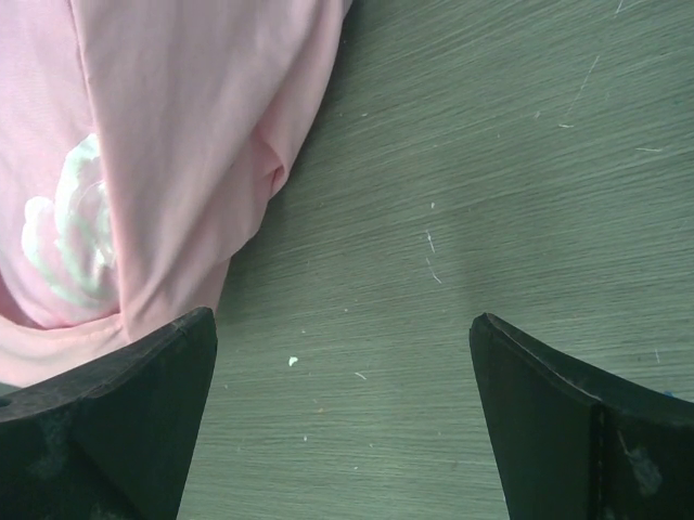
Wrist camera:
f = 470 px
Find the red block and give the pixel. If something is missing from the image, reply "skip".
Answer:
skip
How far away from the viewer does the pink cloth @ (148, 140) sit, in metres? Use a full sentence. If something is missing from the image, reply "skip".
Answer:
The pink cloth @ (148, 140) has a depth from the camera of 0.263 meters.
